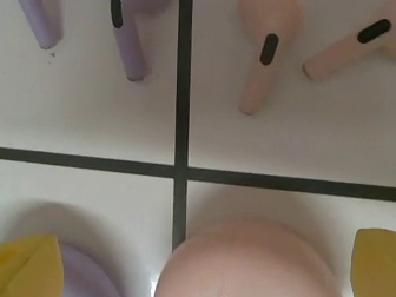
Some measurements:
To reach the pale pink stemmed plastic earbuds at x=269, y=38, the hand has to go right.
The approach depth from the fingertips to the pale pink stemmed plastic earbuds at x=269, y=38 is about 0.04 m.
